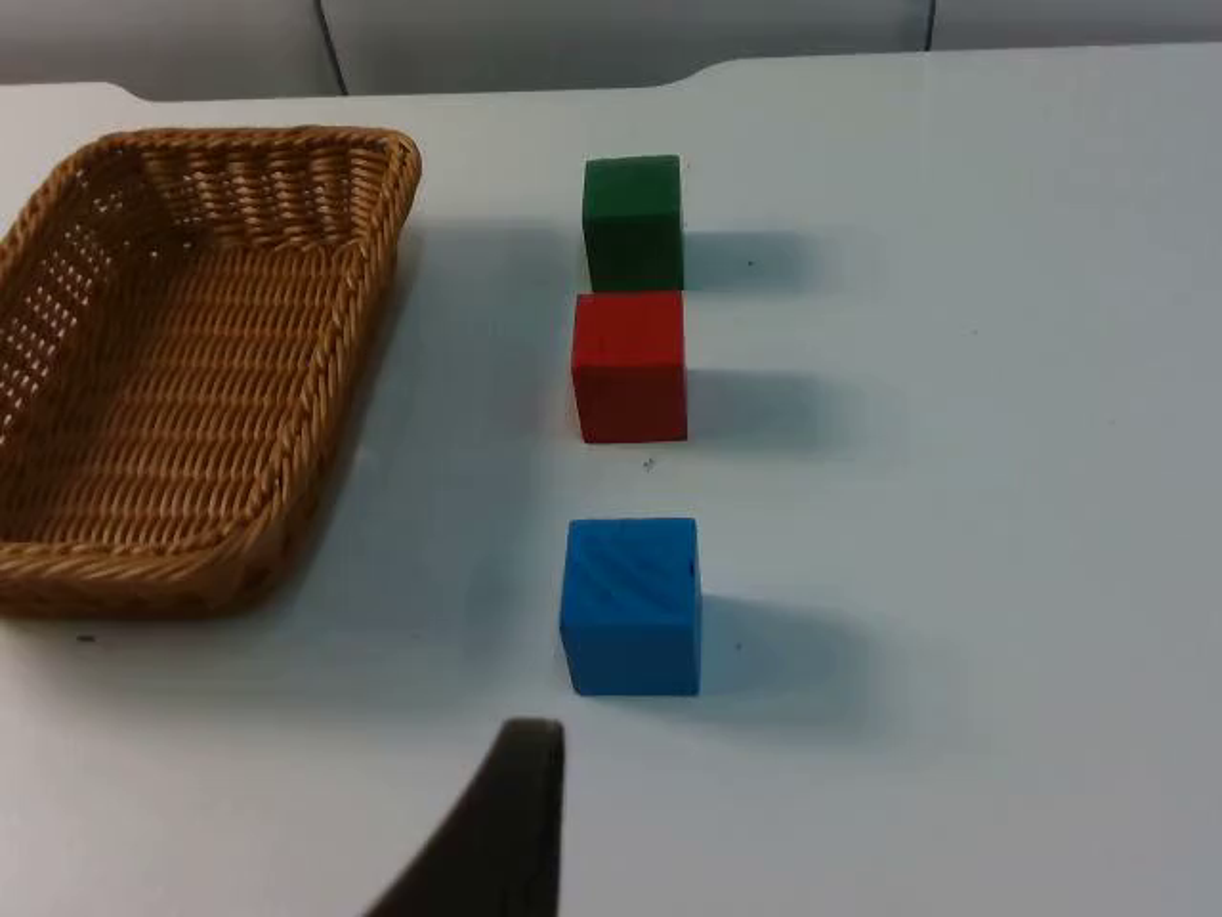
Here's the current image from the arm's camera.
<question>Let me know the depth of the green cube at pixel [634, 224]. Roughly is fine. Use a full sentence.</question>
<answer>Measured from the camera, the green cube at pixel [634, 224] is 57 cm away.</answer>
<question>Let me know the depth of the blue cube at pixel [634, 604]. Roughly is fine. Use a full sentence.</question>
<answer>Measured from the camera, the blue cube at pixel [634, 604] is 42 cm away.</answer>
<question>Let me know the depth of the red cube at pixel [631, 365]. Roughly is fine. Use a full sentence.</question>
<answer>Measured from the camera, the red cube at pixel [631, 365] is 50 cm away.</answer>
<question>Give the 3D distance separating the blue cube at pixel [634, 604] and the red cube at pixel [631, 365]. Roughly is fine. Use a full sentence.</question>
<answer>As the crow flies, the blue cube at pixel [634, 604] to the red cube at pixel [631, 365] is 13 cm.</answer>
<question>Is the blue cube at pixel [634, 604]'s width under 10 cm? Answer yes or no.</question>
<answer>Yes</answer>
